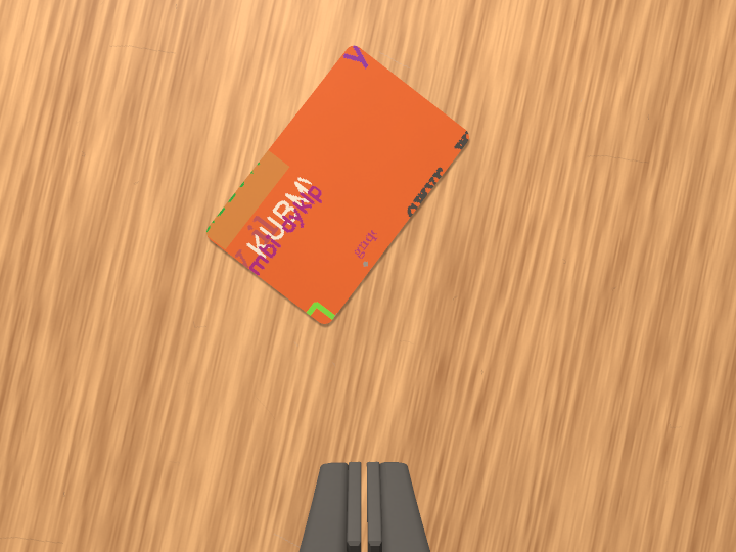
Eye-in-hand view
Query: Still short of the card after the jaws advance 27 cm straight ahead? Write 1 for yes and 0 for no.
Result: 0
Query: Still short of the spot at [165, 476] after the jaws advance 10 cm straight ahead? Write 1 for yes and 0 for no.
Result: 0
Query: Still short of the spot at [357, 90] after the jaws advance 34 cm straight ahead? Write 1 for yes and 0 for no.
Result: 0
